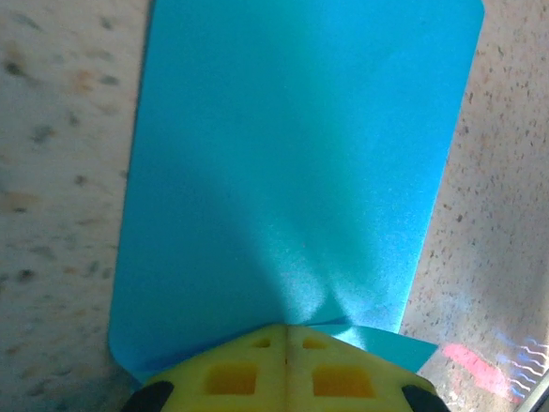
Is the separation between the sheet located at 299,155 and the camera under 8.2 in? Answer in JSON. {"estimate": true}
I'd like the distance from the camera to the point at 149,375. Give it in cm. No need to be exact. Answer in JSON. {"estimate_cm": 7}
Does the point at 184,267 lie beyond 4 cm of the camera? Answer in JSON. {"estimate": true}
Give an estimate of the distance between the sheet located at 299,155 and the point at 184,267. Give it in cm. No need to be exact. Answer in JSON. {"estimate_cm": 4}
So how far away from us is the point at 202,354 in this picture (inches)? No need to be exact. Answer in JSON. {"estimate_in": 3}
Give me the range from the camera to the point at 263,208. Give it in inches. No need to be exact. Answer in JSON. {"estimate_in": 3}
